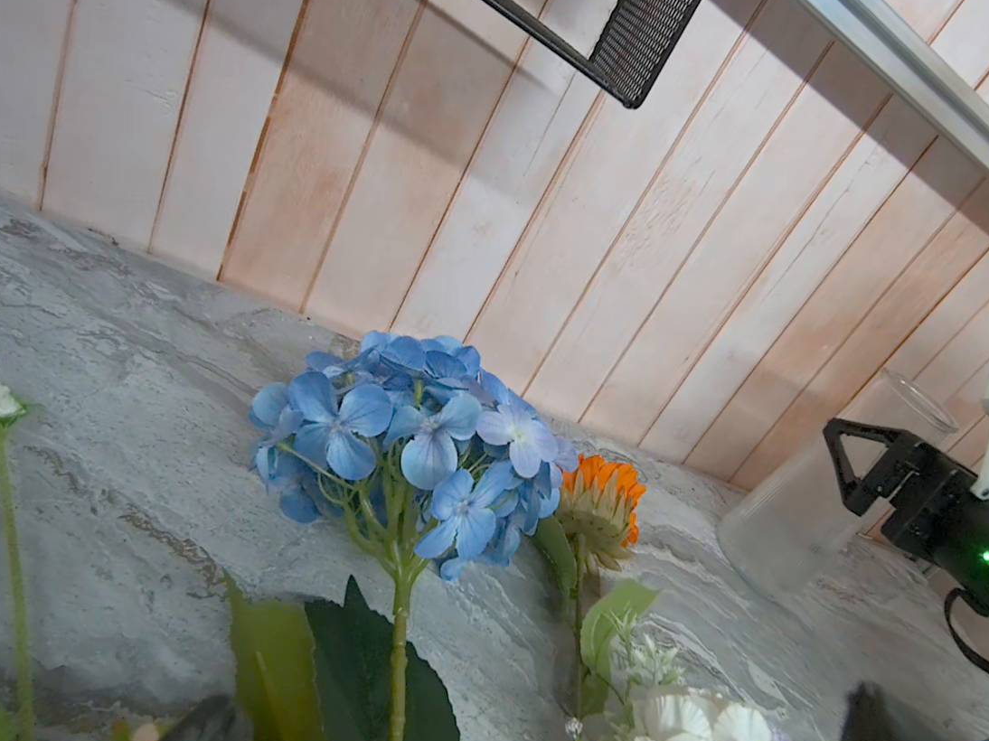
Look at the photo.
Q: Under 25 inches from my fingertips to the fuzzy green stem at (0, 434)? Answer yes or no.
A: yes
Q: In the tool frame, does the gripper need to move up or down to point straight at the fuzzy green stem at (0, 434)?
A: down
